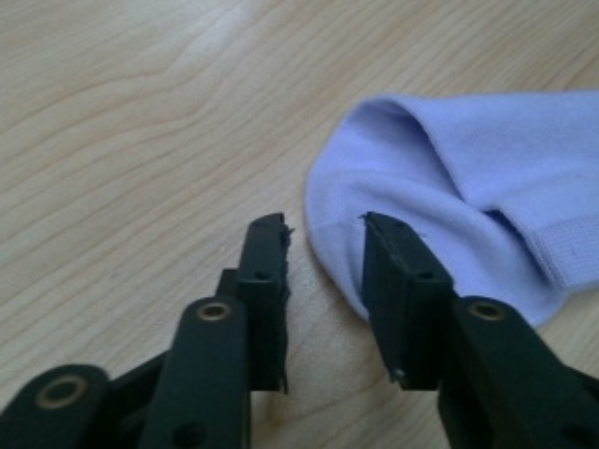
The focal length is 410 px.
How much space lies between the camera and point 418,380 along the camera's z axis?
0.077 metres

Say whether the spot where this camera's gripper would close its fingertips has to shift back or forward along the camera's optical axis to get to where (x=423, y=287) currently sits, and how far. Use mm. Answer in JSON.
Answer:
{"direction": "back", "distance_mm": 42}

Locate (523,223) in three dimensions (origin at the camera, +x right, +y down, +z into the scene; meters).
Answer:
(0.060, 0.000, 0.111)

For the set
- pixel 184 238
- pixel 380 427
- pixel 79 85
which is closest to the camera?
pixel 380 427

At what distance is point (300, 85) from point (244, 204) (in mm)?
54

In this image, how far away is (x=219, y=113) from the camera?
0.144 metres

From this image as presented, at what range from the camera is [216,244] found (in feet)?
0.399

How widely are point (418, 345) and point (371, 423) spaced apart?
0.127 ft

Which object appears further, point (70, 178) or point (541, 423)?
point (70, 178)

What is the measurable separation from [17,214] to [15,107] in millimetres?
46

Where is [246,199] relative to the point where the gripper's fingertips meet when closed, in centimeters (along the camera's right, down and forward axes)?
(-2.2, -1.6, 1.5)

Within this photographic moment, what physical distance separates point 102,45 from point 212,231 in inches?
3.75

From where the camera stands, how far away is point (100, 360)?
0.346ft

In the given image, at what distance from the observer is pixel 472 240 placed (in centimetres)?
11.0

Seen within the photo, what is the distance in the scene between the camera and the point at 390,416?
0.337 ft

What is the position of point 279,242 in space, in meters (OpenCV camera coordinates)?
(-0.004, 0.004, 0.087)

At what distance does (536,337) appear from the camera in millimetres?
64

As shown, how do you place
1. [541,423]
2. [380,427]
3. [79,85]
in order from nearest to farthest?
[541,423] → [380,427] → [79,85]

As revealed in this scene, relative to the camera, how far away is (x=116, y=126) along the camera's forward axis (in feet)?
0.458

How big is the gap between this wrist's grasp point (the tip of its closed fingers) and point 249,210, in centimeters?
2.7

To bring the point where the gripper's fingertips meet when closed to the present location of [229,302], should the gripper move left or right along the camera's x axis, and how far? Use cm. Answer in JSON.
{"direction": "left", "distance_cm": 1.7}

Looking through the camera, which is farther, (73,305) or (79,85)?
(79,85)

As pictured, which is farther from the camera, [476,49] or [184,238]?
[476,49]

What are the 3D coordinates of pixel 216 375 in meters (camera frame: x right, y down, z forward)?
(-0.012, 0.021, 0.056)

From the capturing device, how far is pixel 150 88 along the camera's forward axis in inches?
5.81

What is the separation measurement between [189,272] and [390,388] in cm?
6.3

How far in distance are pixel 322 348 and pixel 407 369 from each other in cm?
3.6
